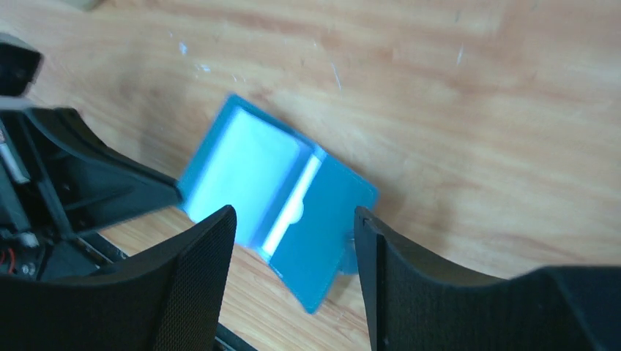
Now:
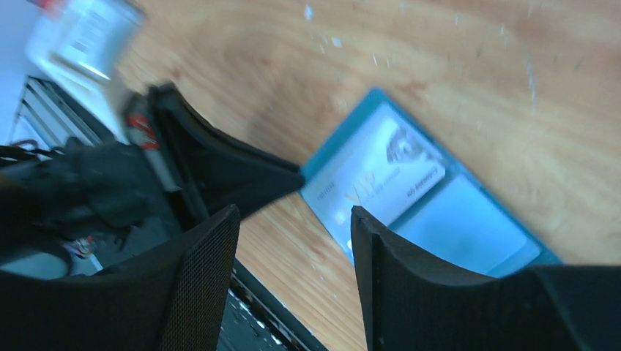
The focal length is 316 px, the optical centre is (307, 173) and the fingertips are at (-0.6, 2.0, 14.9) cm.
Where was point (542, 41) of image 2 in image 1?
[339, 49]
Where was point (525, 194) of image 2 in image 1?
[347, 158]
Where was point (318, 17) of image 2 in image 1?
[191, 51]
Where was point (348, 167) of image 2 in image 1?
[222, 165]
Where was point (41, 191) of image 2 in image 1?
out of view
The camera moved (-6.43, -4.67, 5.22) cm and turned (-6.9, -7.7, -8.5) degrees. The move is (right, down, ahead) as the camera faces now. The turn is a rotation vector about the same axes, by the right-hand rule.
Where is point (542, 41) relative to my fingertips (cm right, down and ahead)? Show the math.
In image 1: (339, 49)
Lens distortion: small
Corrected for the turn = (339, 49) rotated by (6.9, 7.7, 8.5) degrees = (409, 9)
Shift in x = 409 − 542 = -133 px
Pixels from centre = 409 − 307 = 102 px
Depth = (focal length × move right − pixels from centre × move ahead) ÷ shift = (316 × (-6.43) − 102 × 5.22) ÷ (-133) = (-2031.88 − 532.44) ÷ (-133) = -2564.32 ÷ (-133) = 19.3 cm
Right of the camera ≈ 14.6 cm
Down from the camera ≈ -8.2 cm
Offset = (right, down, depth) − fingertips = (14.6, -8.2, 19.3) − (-0.6, 2.0, 14.9) = (15.2, -10.2, 4.4) cm
Between the fingers? no
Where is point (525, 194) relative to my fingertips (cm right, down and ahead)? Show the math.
In image 1: (347, 158)
Lens distortion: small
Corrected for the turn = (347, 158) rotated by (6.9, 7.7, 8.5) degrees = (397, 128)
Shift in x = 397 − 525 = -128 px
Pixels from centre = 397 − 307 = 90 px
Depth = (focal length × move right − pixels from centre × move ahead) ÷ shift = (316 × (-6.43) − 90 × 5.22) ÷ (-128) = (-2031.88 − 469.8) ÷ (-128) = -2501.68 ÷ (-128) = 19.5 cm
Right of the camera = (x − centre x) × depth ÷ focal length = (525 − 307) × 19.5 ÷ 316 = 13.5 cm
Down from the camera = (y − centre y) × depth ÷ focal length = (194 − 173) × 19.5 ÷ 316 = 1.3 cm
Offset = (right, down, depth) − fingertips = (13.5, 1.3, 19.5) − (-0.6, 2.0, 14.9) = (14.1, -0.7, 4.6) cm
Between the fingers? no
